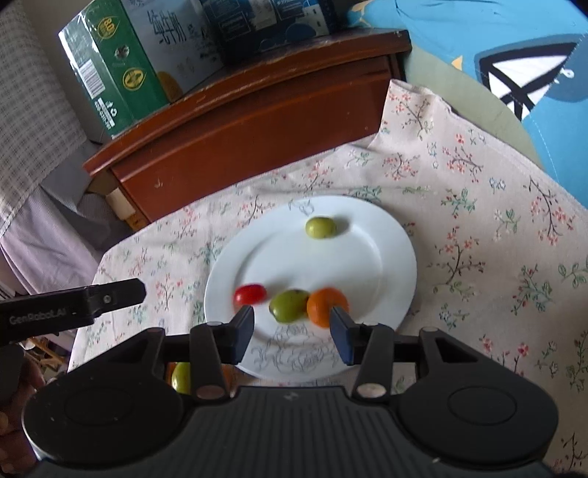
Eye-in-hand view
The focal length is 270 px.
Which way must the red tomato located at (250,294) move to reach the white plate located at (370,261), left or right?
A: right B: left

A

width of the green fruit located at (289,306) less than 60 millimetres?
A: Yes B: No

A

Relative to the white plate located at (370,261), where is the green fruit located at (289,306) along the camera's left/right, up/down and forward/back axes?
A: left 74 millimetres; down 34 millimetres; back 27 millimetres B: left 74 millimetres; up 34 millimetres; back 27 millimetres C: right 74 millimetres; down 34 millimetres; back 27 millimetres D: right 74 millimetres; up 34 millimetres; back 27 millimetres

A

